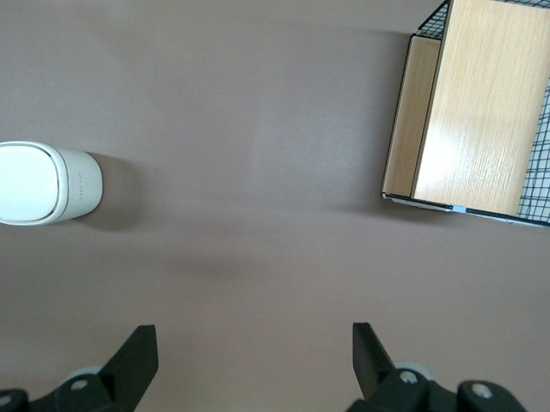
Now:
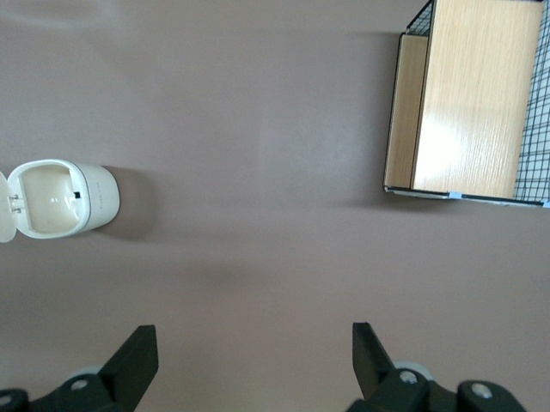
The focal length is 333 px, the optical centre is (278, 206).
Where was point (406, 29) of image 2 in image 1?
[418, 30]
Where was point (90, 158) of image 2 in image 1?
[75, 141]
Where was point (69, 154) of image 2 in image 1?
[52, 136]
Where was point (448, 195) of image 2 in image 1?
[451, 208]
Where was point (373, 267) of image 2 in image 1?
[364, 276]
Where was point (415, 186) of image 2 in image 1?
[416, 196]
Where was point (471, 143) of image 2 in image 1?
[477, 155]
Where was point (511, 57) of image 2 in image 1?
[527, 67]
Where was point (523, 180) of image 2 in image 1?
[529, 197]
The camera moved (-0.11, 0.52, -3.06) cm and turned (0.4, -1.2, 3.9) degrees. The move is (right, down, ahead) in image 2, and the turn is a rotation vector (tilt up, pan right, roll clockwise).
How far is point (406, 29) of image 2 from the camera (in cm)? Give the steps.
In image 1: (418, 30)
Lens distortion: small
With the camera's turn undone = (418, 30) rotated by (-0.4, 1.2, -3.9) degrees = (413, 22)
Parallax in x = 413 − 406 = 7 px, too small to triangulate
Depth by eye ≈ 60.4 cm
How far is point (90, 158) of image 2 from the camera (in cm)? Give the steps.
In image 1: (75, 141)
Lens distortion: small
With the camera's turn undone = (75, 141) rotated by (-0.4, 1.2, -3.9) degrees = (81, 158)
Parallax in x = 81 − 90 = -9 px, too small to triangulate
Depth by eye ≈ 66.2 cm
